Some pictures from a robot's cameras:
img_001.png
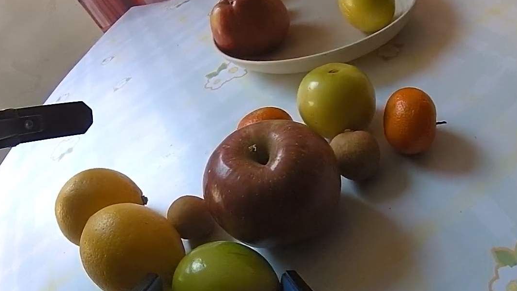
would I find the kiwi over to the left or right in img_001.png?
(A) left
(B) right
B
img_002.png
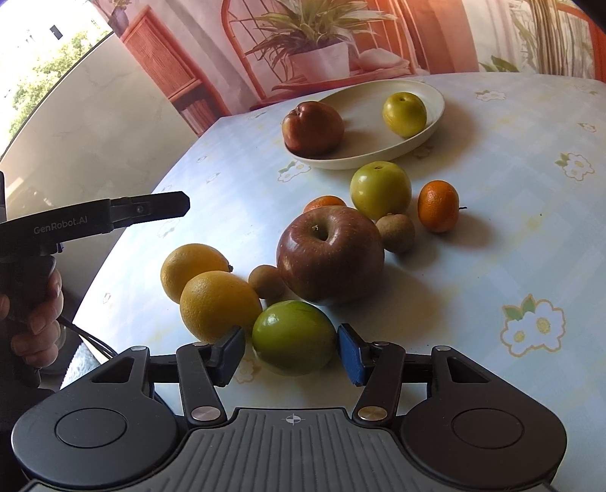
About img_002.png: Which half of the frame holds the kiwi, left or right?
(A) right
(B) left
A
